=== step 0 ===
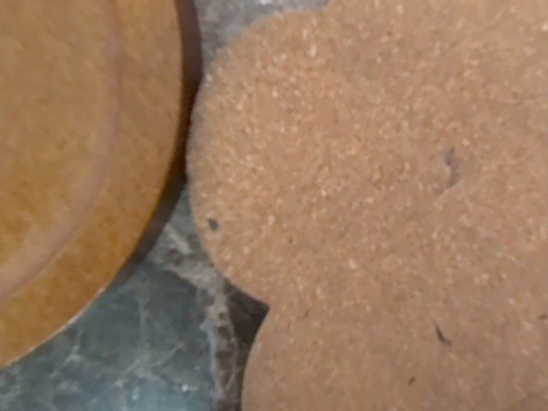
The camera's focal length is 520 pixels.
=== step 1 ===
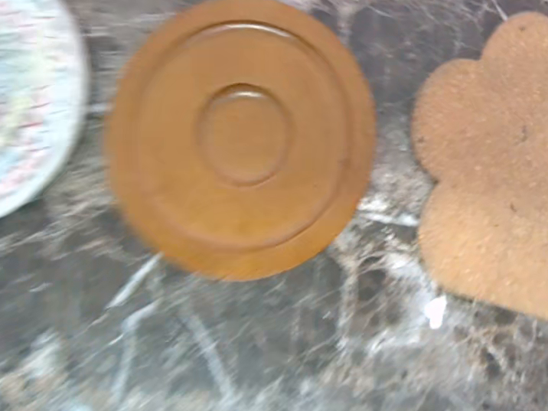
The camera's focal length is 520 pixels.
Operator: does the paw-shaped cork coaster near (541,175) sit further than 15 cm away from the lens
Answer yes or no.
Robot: yes
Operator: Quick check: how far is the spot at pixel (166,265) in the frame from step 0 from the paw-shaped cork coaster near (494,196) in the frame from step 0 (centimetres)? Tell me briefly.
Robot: Estimated: 6.5 cm.
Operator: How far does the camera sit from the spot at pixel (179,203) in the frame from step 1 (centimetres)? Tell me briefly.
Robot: 22.0 cm or so.
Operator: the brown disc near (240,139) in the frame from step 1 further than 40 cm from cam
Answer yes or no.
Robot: no
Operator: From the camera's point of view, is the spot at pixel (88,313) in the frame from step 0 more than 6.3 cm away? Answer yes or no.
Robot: yes
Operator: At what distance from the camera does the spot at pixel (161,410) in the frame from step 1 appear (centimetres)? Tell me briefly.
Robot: Close to 22.7 cm.
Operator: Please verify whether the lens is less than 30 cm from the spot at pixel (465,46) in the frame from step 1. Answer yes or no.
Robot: yes
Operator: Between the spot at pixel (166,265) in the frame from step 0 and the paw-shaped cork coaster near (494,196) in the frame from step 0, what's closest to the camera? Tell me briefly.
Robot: Looks like the paw-shaped cork coaster near (494,196) in the frame from step 0.
